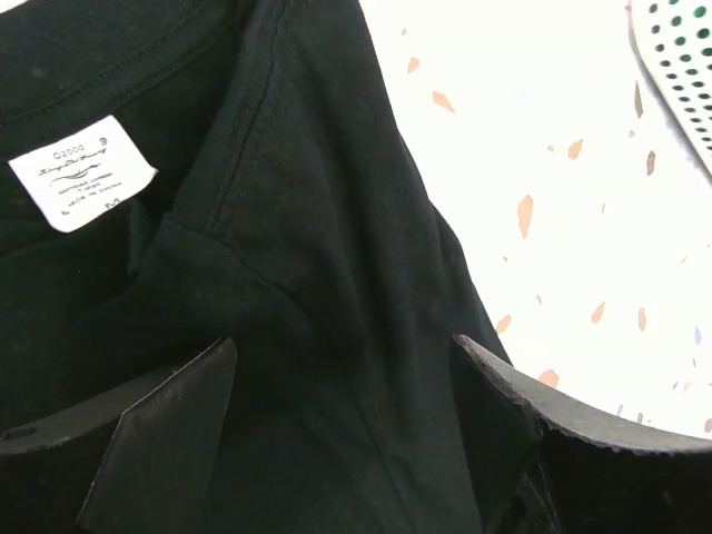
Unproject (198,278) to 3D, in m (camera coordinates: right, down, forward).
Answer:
(-0.049, 0.002, 0.128)

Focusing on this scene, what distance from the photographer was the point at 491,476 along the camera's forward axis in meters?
0.10

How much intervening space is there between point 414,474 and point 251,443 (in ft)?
0.25

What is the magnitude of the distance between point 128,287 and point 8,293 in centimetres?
2.8

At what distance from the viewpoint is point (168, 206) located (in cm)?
13.0

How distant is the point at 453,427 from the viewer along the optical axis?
198 mm

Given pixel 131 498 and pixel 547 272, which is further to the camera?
pixel 547 272

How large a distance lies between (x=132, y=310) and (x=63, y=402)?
0.099 ft

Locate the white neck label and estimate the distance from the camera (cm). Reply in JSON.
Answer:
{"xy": [83, 172], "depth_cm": 11.9}

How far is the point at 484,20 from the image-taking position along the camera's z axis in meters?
0.20

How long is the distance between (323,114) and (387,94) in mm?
30

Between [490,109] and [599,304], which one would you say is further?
[599,304]

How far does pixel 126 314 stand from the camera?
12.2cm

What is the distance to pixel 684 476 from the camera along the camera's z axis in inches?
1.80

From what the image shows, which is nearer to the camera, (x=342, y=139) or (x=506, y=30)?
(x=342, y=139)

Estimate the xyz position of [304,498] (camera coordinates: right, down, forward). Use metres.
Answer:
(-0.023, 0.087, 0.165)

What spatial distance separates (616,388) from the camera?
303 millimetres

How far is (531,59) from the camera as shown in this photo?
22.5cm
